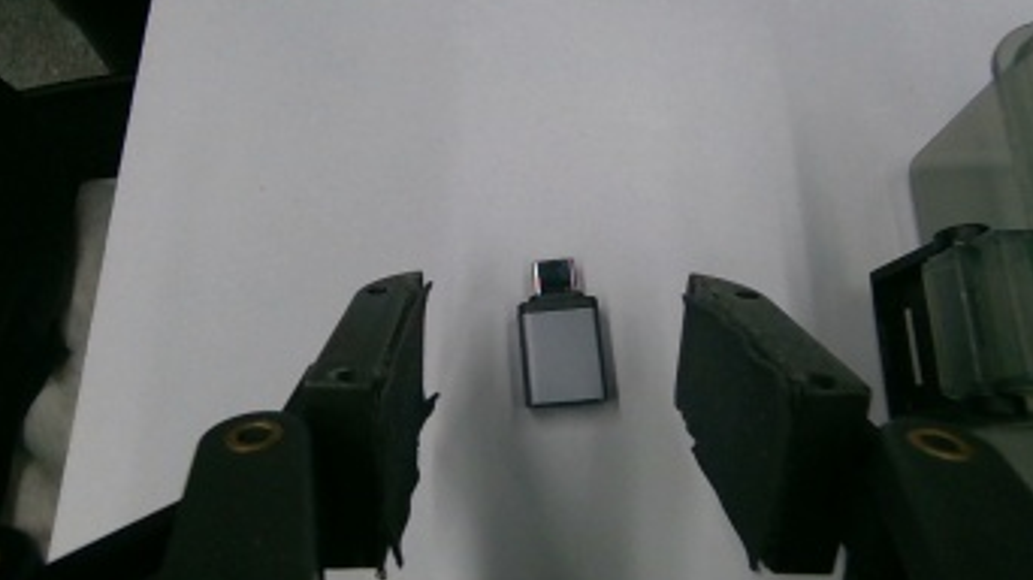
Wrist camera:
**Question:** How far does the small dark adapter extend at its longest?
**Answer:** Roughly 2.7 centimeters.

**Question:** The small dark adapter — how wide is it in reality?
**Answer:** Roughly 1.4 centimeters.

